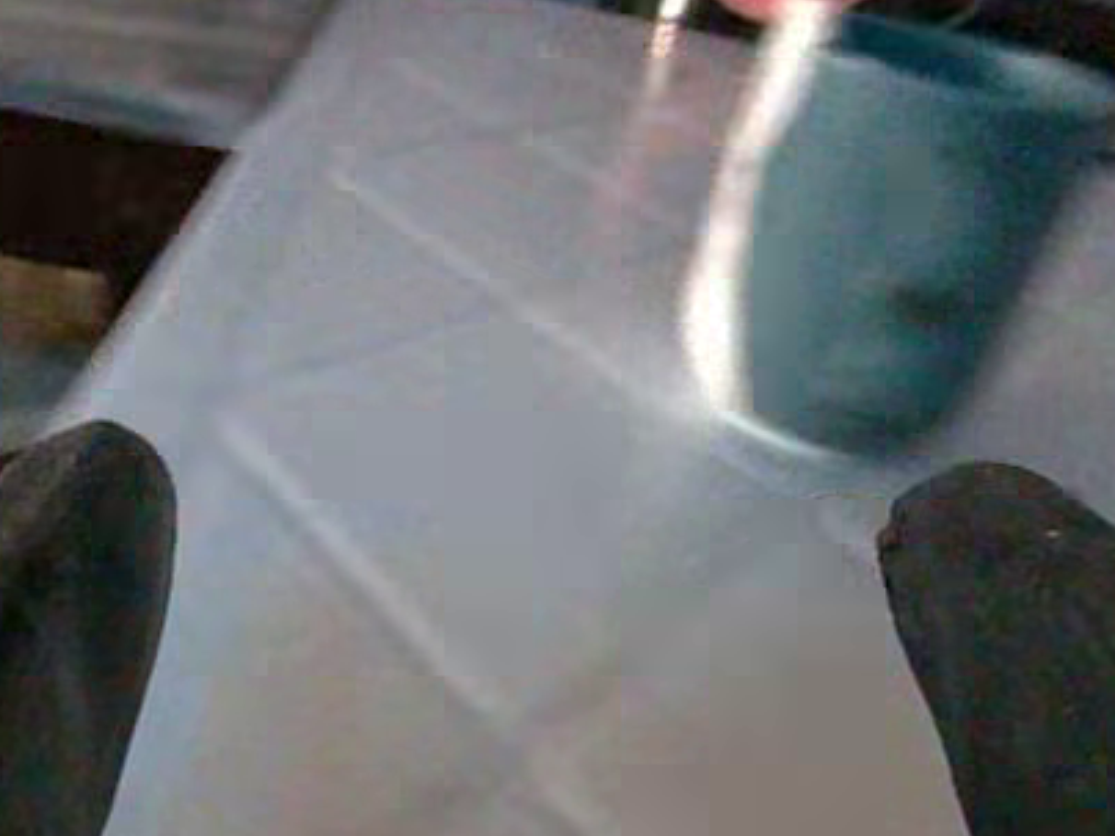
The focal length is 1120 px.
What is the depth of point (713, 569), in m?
0.227
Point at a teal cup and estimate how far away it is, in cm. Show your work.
Pixel: (925, 166)
Edge pixels: (773, 153), (1015, 296)
Apparent span = √((1015 − 773)² + (296 − 153)²) = 281 px
True span ≈ 6.0 cm
Depth = focal length × true span ÷ apparent span = 1120 × 6.0 ÷ 281 = 23.9 cm
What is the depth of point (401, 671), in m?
0.187
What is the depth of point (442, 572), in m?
0.209
